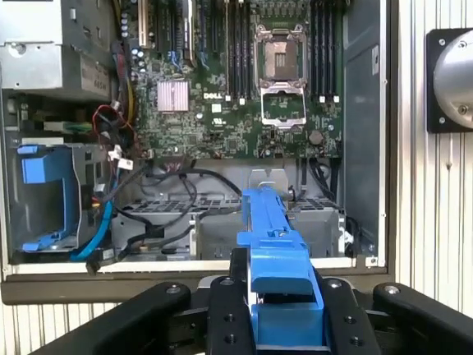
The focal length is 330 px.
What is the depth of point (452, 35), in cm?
50.5
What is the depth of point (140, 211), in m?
0.429
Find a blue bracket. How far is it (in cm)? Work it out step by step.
Position in the image: (282, 270)
Opposite edges: (249, 273), (310, 263)
Apparent size = √((310 − 249)² + (273 − 263)²) = 62 px
True size ≈ 2.1 cm
Distance from the camera = focal length × true size / apparent size = 330 × 2.1 / 62 = 11.2 cm
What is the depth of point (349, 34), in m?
0.470
